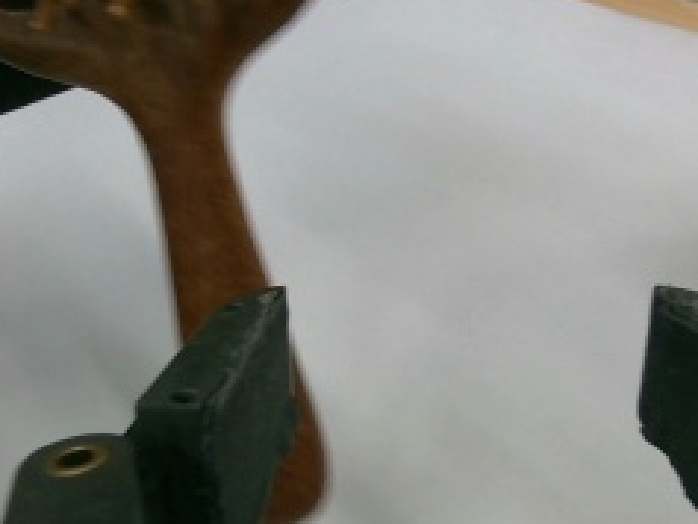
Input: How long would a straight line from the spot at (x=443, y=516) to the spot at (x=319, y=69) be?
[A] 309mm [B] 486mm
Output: [A]
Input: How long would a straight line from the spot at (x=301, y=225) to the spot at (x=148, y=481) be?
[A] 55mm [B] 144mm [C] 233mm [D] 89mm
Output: [C]
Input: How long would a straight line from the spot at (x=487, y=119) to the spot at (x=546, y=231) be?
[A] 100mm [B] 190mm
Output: [A]
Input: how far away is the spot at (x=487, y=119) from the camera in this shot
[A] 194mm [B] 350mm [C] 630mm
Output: [B]
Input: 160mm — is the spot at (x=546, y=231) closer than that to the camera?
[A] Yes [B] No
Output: [B]
